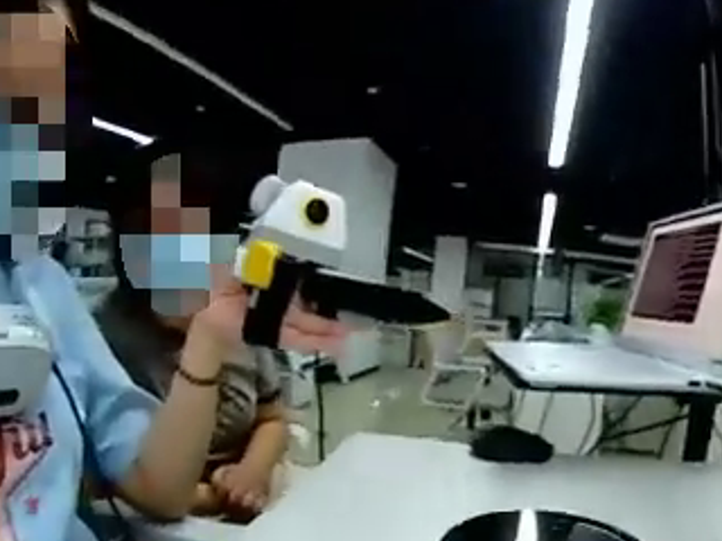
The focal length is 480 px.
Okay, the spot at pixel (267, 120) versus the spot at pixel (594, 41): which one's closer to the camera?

the spot at pixel (594, 41)

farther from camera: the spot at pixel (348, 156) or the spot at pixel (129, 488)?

the spot at pixel (348, 156)

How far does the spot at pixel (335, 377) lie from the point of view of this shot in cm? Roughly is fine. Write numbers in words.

four hundred forty-eight centimetres

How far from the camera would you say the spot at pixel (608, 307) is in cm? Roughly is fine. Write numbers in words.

two hundred eighty-nine centimetres

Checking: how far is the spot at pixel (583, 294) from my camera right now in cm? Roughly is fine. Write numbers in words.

four hundred eighty centimetres

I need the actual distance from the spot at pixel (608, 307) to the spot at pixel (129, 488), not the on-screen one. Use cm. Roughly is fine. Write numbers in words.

three hundred twelve centimetres

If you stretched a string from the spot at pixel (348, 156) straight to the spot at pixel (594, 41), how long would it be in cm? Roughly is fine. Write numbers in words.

two hundred fifty-five centimetres

